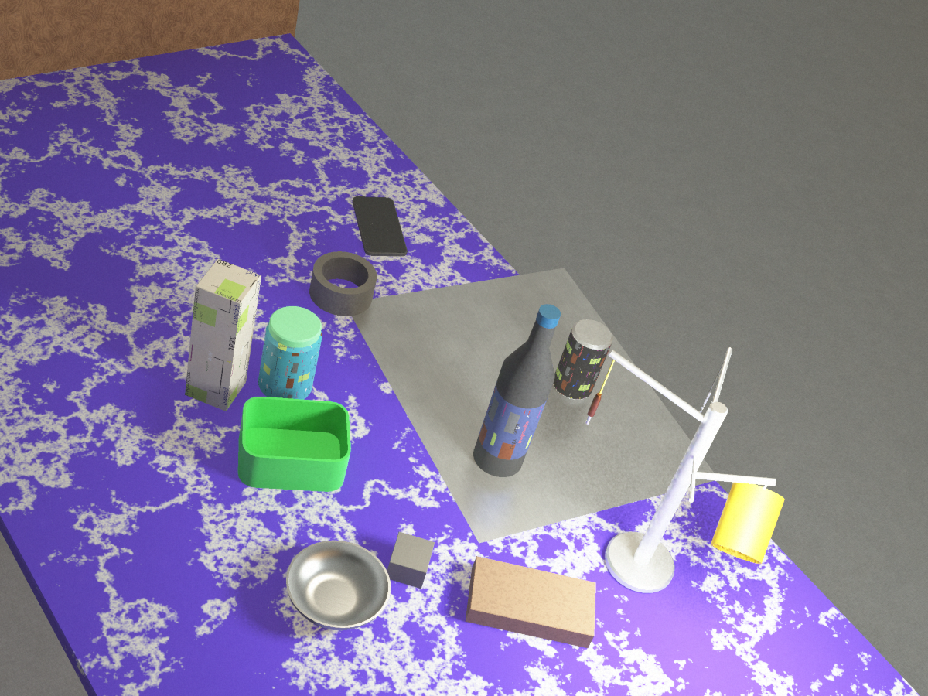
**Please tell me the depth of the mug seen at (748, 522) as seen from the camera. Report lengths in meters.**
1.66m

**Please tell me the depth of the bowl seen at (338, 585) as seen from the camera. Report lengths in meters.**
1.68m

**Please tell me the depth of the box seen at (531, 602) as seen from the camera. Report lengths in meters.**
1.70m

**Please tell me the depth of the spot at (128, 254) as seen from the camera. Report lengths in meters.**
2.06m

